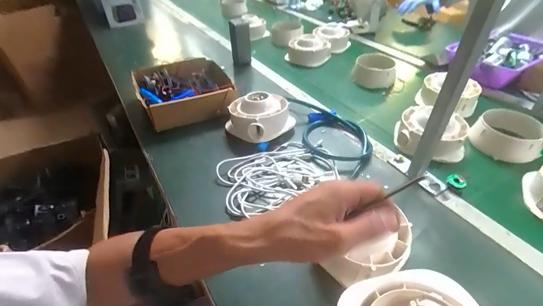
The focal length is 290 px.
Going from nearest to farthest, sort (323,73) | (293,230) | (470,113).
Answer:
(293,230)
(470,113)
(323,73)

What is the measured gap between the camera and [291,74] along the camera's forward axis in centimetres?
102.8

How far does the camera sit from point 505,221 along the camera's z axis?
19.67 inches

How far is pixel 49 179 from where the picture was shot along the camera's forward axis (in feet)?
3.933

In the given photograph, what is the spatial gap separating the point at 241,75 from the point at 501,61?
0.738 m

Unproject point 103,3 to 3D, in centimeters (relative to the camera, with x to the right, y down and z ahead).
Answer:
(-84.5, -74.9, 144.7)

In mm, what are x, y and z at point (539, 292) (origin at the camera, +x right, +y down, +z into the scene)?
(357, 186, 382)

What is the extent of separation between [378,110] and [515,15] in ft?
2.490

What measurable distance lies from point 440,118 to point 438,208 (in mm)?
152

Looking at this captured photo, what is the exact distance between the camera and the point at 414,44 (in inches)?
45.54

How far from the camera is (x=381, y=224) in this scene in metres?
0.242

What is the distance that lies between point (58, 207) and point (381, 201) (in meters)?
1.231

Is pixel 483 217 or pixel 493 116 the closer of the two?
pixel 483 217

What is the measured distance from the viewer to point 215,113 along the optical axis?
2.362ft

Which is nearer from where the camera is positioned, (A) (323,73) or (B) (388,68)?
(B) (388,68)

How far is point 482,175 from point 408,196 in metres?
0.173

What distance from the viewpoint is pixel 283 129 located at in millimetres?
633

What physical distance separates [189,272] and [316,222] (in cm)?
13.5

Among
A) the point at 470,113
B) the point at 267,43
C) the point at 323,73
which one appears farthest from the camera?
the point at 267,43

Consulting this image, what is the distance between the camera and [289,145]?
62.8 centimetres

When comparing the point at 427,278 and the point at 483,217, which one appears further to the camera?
the point at 483,217

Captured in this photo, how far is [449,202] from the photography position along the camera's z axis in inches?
19.14

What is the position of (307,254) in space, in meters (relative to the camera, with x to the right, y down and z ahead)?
(0.028, 0.081, 0.229)
